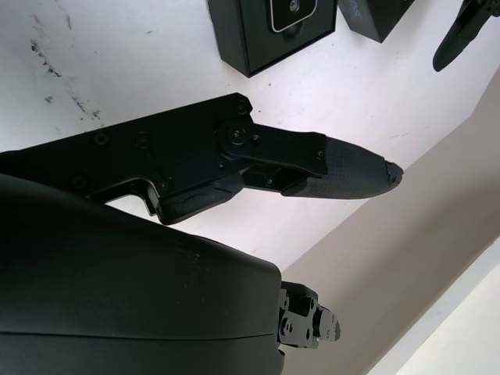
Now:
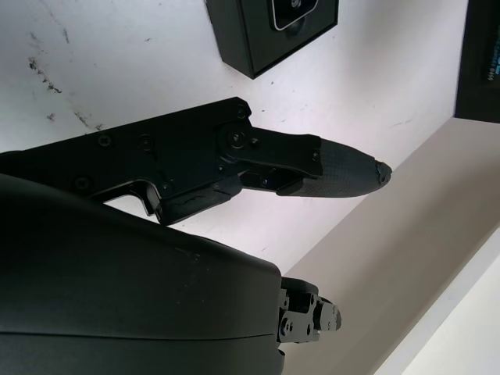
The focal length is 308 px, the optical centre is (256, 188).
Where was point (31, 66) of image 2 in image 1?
[33, 48]
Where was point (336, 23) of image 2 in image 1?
[333, 30]
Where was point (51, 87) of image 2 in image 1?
[51, 70]
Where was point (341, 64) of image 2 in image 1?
[339, 71]
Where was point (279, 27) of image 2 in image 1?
[276, 29]
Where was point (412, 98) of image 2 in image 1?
[410, 111]
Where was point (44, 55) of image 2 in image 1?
[46, 38]
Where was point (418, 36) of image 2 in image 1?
[418, 50]
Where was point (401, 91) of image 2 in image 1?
[399, 102]
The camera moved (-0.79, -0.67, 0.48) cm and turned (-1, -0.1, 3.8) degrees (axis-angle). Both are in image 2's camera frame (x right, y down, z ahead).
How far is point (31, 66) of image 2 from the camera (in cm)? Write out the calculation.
In image 1: (33, 48)
Lens distortion: small
Without the rotation = (33, 48) rotated by (1, 0.1, -3.8) degrees = (23, 57)
Shift in y = 57 − 66 = -9 px, too small to triangulate
Depth by eye ≈ 16.0 cm
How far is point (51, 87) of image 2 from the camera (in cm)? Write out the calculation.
In image 1: (51, 70)
Lens distortion: small
Without the rotation = (51, 70) rotated by (1, 0.1, -3.8) degrees = (43, 78)
Shift in y = 78 − 87 = -9 px, too small to triangulate
Depth by eye ≈ 17.1 cm
